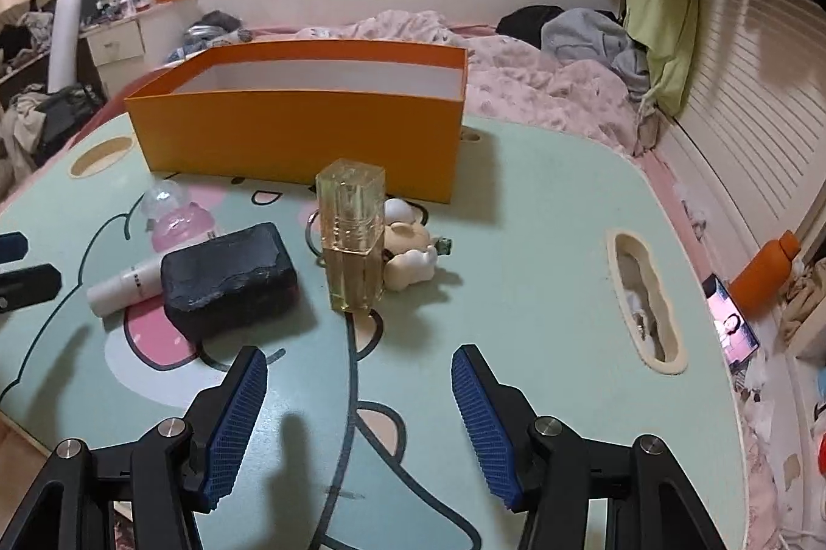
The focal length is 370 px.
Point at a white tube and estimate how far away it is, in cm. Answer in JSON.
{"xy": [140, 280], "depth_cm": 16.5}
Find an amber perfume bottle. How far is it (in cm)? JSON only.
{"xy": [350, 187], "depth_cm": 12.2}
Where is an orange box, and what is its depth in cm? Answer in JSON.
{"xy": [272, 111], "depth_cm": 20.5}
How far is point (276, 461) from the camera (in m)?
0.120
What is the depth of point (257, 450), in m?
0.124
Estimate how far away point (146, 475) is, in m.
0.056
